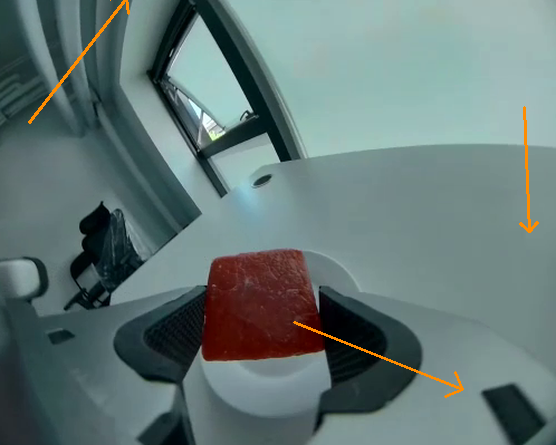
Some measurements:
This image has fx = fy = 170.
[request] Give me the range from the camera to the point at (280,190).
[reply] Its depth is about 36.0 cm.
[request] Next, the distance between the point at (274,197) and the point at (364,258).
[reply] Straight line: 22.2 cm.
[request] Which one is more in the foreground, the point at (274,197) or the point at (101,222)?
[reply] The point at (274,197), by the look of it.
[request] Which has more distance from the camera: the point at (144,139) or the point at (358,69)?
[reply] Looks like the point at (144,139).
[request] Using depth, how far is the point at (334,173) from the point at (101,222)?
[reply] ~164.0 cm
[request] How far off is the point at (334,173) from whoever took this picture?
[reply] It's 32.3 cm away.
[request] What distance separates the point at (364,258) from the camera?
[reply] I'd estimate 16.7 cm.
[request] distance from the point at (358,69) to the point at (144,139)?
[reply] Roughly 167.6 cm in a straight line.
